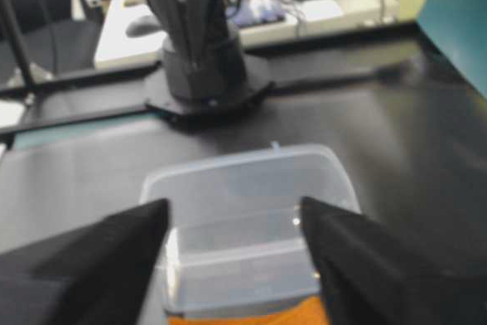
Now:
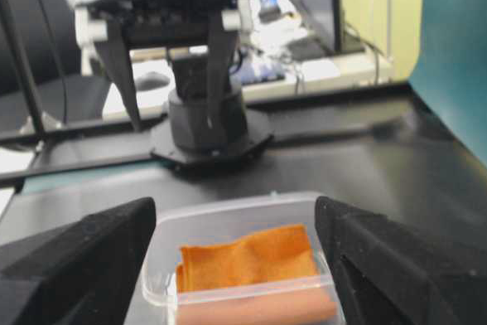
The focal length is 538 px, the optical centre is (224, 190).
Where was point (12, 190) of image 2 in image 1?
[2, 146]
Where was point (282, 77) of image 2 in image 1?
[283, 18]
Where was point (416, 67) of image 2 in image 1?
[424, 6]
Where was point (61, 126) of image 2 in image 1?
[52, 77]
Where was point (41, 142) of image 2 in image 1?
[32, 94]
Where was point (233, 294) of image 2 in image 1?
[234, 255]
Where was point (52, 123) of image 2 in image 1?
[42, 75]
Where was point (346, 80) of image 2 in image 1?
[350, 20]
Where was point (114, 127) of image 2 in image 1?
[107, 76]
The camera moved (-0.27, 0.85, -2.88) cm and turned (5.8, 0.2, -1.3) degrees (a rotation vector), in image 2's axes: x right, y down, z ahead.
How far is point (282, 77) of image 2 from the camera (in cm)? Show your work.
In image 1: (283, 18)
Lens distortion: small
Without the rotation = (283, 18) rotated by (-5.8, -0.2, 1.3) degrees = (283, 78)
Shift in x = 283 − 282 = 1 px, too small to triangulate
Depth ≈ 118.3 cm
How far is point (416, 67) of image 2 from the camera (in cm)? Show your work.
In image 1: (424, 6)
Lens distortion: small
Without the rotation = (424, 6) rotated by (-5.8, -0.2, 1.3) degrees = (420, 70)
Shift in x = 420 − 416 = 4 px, too small to triangulate
Depth ≈ 94.8 cm
